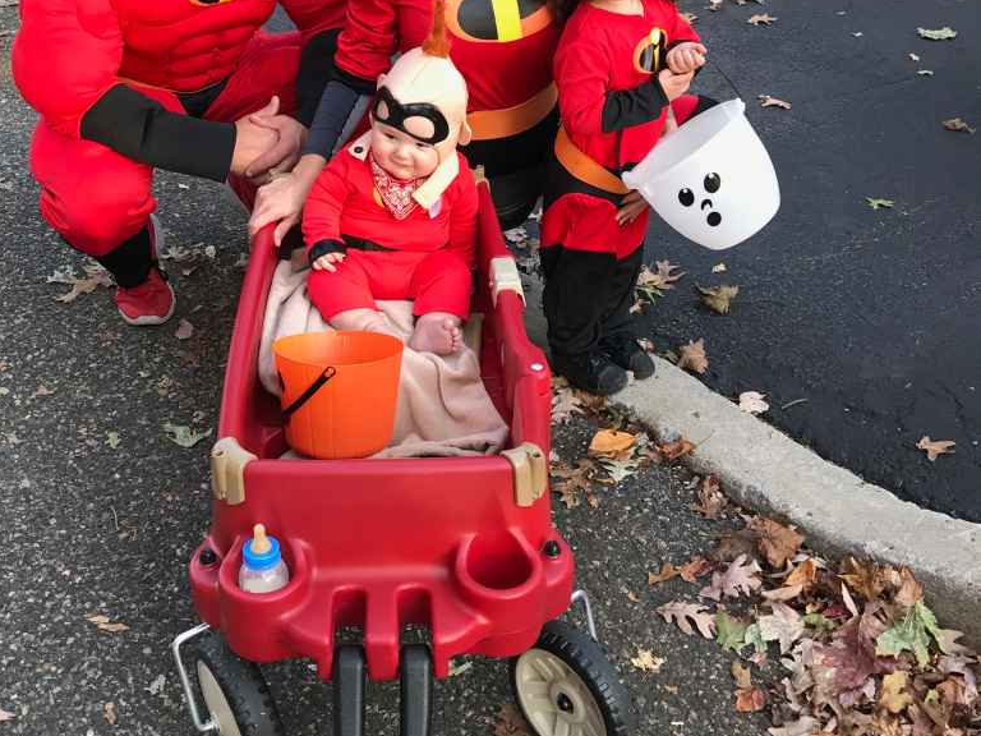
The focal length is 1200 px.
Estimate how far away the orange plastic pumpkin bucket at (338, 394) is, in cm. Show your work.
Endpoints: (338, 329), (338, 460)
True span ≈ 27.0 cm
Apparent span = 460 − 329 = 131 px
Depth = focal length × true span ÷ apparent span = 1200 × 27.0 ÷ 131 = 247.3 cm
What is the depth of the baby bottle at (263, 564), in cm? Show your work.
Endpoints: (260, 524), (260, 594)
True span ≈ 13.1 cm
Apparent span = 594 − 524 = 70 px
Depth = focal length × true span ÷ apparent span = 1200 × 13.1 ÷ 70 = 224.6 cm
